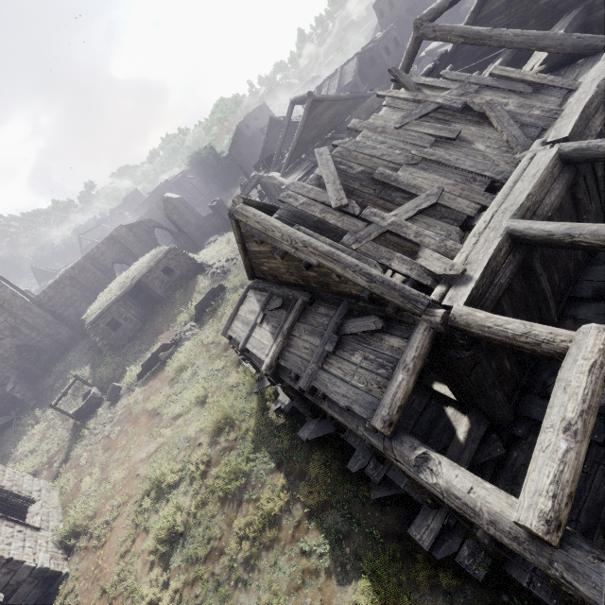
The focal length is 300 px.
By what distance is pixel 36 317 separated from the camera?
25.4 m

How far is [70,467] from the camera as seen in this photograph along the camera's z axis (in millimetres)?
15891

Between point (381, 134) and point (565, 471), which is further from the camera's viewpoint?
point (381, 134)

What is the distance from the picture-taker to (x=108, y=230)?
58.7 meters

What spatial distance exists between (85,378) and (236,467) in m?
17.8

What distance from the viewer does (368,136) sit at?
838 cm

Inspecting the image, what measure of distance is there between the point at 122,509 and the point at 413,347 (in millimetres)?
13127

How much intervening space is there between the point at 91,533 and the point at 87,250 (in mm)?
61775

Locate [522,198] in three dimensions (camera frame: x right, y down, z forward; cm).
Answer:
(437, -208, 602)

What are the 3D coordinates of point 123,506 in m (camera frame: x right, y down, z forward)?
(-7.02, 7.98, 11.85)

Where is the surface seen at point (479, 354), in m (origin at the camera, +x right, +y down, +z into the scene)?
(3.26, 0.97, 5.57)

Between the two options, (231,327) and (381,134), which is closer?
(381,134)

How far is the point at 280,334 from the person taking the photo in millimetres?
8781

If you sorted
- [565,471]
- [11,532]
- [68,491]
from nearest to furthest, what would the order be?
1. [565,471]
2. [11,532]
3. [68,491]

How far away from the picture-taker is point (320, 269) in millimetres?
7070

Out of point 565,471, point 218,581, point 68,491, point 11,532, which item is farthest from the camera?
point 68,491

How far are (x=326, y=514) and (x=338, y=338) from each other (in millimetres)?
4726

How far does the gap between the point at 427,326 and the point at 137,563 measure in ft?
37.8

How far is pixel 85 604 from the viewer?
940 cm

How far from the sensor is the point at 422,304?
18.2 feet

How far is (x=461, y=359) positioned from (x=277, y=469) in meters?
6.92

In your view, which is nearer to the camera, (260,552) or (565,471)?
(565,471)

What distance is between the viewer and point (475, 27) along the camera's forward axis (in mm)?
9359
